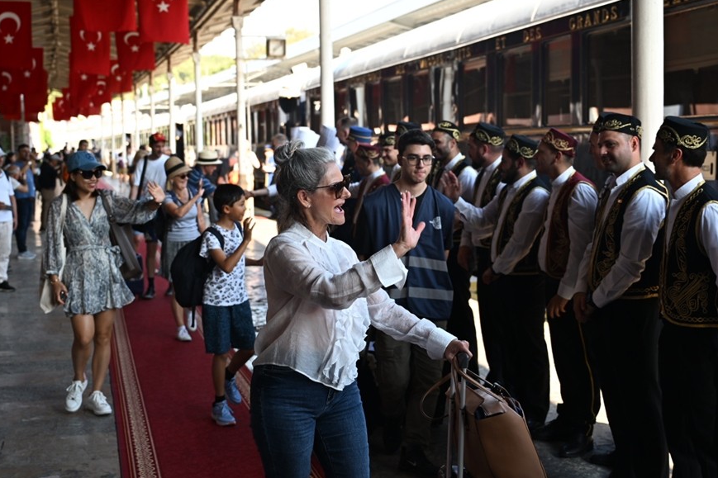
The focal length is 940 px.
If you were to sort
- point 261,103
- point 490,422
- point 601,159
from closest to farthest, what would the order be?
point 490,422
point 601,159
point 261,103

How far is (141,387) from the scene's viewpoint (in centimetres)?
667

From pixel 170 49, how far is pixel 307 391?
98.5ft

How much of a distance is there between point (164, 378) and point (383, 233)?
273cm

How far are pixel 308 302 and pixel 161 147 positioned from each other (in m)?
8.64

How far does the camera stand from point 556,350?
5364mm

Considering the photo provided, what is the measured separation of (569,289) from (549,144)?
2.74ft

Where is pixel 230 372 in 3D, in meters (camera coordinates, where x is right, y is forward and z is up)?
(-0.80, 5.85, -0.83)

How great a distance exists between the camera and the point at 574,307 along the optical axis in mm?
4726

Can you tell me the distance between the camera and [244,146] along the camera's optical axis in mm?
17713

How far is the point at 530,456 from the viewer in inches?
109

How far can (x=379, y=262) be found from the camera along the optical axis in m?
2.74

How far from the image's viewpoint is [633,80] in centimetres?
550

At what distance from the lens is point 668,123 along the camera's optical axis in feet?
13.3

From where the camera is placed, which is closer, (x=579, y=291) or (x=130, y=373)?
(x=579, y=291)

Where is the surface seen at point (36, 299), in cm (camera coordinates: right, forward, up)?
(-358, 1035, -67)

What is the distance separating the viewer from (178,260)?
19.2ft

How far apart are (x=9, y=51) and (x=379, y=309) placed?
628 inches

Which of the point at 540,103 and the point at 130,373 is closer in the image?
the point at 130,373

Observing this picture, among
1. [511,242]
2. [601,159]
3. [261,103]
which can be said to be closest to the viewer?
[601,159]

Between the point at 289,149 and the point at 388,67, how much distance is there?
38.4ft

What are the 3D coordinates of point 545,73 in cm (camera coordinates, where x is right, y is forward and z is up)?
(201, 1011, 179)

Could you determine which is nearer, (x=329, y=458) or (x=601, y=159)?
(x=329, y=458)
